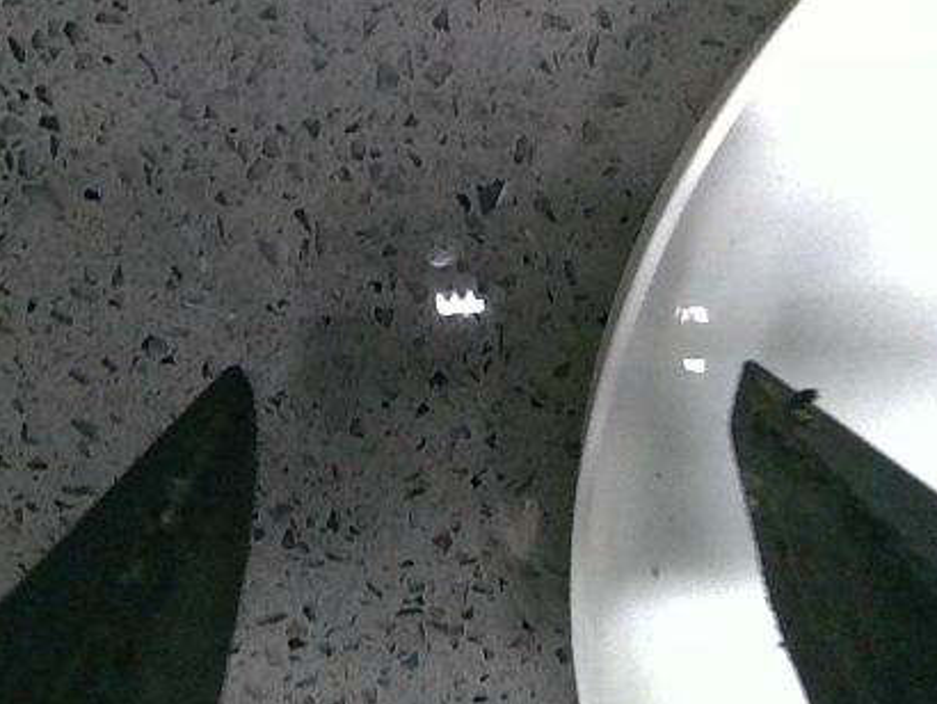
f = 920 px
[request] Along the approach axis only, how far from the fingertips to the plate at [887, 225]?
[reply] 1.9 cm
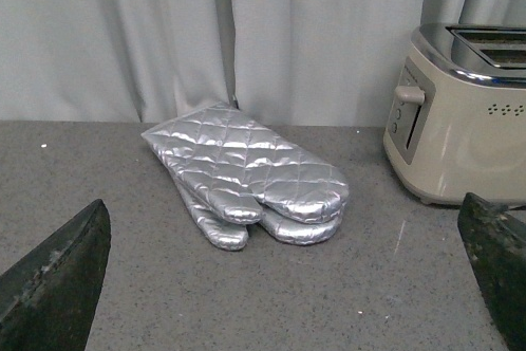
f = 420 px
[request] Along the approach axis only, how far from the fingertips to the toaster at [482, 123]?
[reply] 31.2 cm
